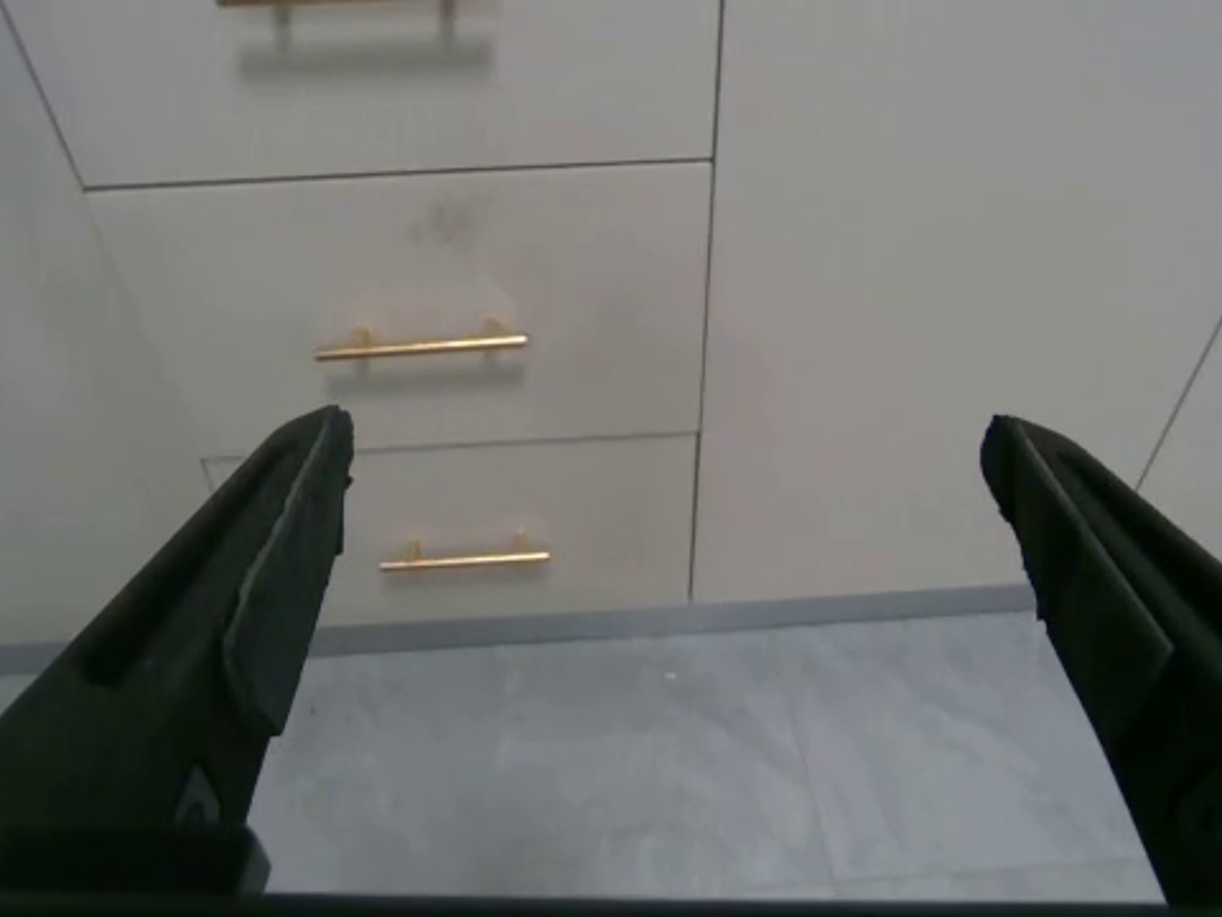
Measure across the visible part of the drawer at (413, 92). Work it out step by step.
Real span ~ 42.0 cm
Endpoints: (47, 92), (714, 92)
Apparent span = 714 - 47 = 667 px
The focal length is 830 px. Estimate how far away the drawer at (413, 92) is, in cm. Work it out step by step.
Distance from the camera = focal length * real span / apparent span = 830 * 42.0 / 667 = 52.3 cm
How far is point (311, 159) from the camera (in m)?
0.558
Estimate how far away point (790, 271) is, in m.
0.651
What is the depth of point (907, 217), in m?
0.630
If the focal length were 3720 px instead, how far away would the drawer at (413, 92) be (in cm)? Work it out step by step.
Distance from the camera = focal length * real span / apparent span = 3720 * 42.0 / 667 = 234.2 cm
